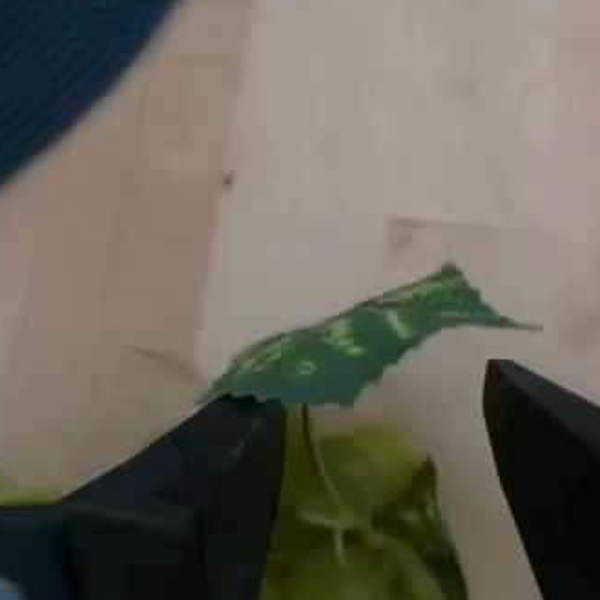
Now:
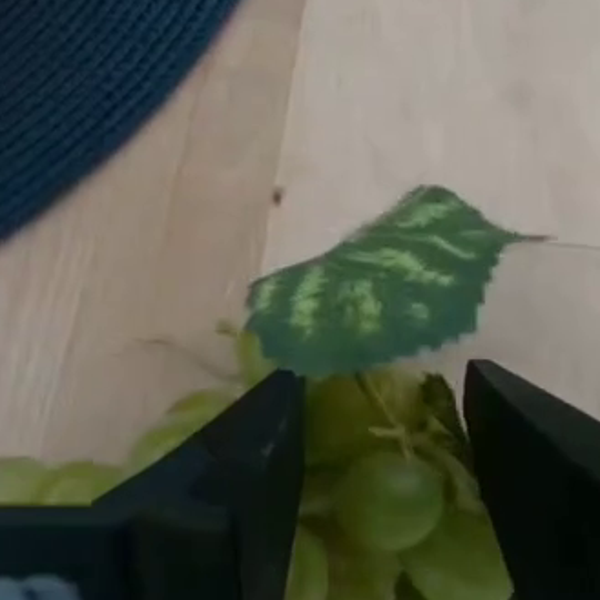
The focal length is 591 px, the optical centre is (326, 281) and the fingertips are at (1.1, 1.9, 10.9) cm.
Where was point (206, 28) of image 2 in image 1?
[157, 9]
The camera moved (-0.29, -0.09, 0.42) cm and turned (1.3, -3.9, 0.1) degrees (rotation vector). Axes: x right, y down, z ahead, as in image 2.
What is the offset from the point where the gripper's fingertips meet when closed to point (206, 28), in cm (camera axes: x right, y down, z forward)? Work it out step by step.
Same point in image 1: (157, 9)
Lens distortion: small
With the camera's turn undone = (157, 9) rotated by (-1.3, 3.9, -0.1) degrees = (201, 30)
Shift in x = 201 - 206 = -5 px, too small to triangulate
Estimated depth ≈ 17.9 cm
Right of the camera = (x - centre x) * depth / focal length = (206 - 326) * 17.9 / 591 = -3.6 cm
Down from the camera = (y - centre y) * depth / focal length = (28 - 281) * 17.9 / 591 = -7.7 cm
Offset = (right, down, depth) - fingertips = (-3.6, -7.7, 17.9) - (1.1, 1.9, 10.9) = (-4.7, -9.6, 7.0) cm
If I closed now, would that point be between the fingertips? no
